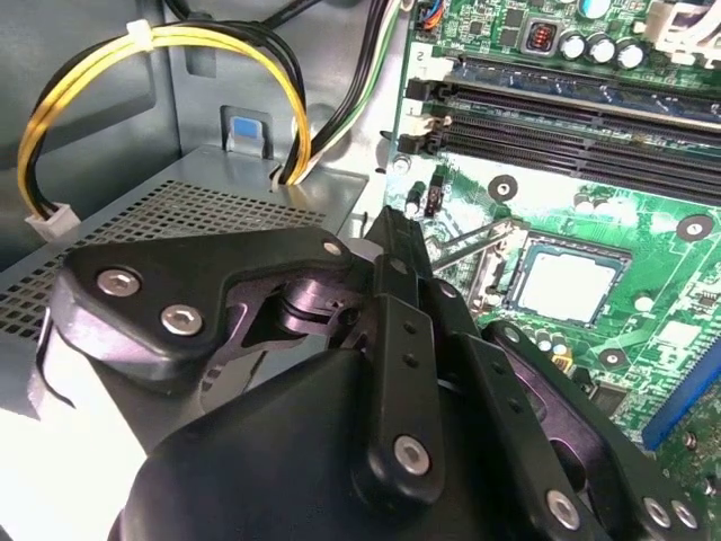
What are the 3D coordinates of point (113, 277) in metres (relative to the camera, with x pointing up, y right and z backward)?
(-0.002, -0.039, -0.071)

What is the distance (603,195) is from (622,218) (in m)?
0.013

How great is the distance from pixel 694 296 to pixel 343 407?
18.6 centimetres

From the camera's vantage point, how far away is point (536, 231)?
0.191 metres

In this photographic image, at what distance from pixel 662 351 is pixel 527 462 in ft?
0.593

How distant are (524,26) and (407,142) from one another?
0.054 m

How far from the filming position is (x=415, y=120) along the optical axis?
16.2 cm

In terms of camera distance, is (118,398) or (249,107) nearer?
(118,398)

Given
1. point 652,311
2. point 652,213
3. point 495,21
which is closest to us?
point 495,21

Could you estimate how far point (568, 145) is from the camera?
16.4cm

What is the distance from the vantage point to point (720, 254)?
0.177m

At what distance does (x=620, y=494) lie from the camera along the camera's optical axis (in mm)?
83

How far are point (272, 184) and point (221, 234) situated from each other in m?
0.104

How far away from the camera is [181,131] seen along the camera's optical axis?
0.717 ft

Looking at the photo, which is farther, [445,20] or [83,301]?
[445,20]

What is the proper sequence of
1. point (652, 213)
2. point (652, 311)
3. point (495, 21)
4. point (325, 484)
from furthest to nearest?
point (652, 311)
point (652, 213)
point (495, 21)
point (325, 484)

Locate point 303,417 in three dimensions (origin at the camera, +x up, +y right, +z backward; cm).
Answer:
(-2.4, -0.9, -7.0)

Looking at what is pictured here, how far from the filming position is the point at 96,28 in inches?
6.29

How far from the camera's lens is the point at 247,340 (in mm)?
102

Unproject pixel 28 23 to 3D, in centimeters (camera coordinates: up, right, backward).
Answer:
(7.7, -10.4, -13.9)

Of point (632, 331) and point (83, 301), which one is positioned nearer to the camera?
point (83, 301)

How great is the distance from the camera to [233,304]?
92 mm

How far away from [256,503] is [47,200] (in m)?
0.140
